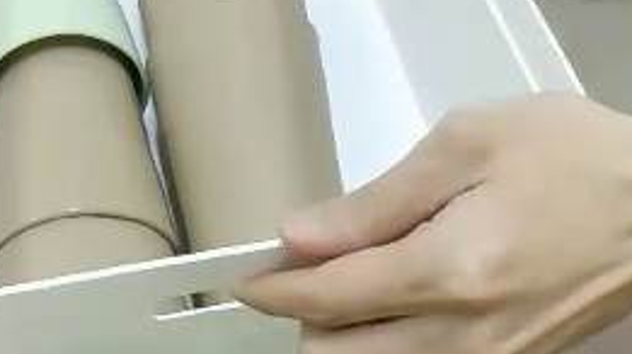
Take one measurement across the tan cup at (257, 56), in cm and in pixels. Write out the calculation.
Actual span ~ 8.0 cm
Edge pixels: (151, 74), (318, 47)
Span in pixels = sqrt((318 - 151)**2 + (74 - 47)**2) = 169 px
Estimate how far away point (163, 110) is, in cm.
39.3
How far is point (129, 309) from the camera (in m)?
0.307
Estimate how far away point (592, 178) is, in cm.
24.8
